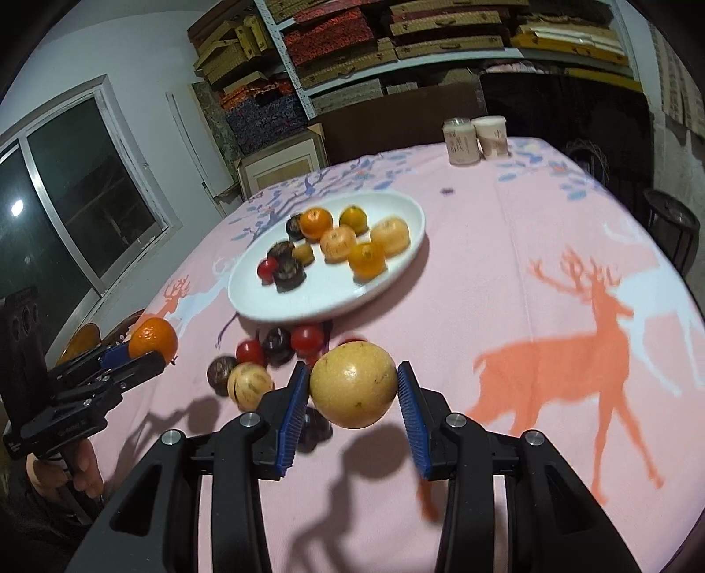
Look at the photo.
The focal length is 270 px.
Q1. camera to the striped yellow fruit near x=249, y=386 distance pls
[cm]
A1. about 20.5 cm

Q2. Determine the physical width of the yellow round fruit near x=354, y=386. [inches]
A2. about 1.6 in

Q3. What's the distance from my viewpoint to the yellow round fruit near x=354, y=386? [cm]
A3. about 10.8 cm

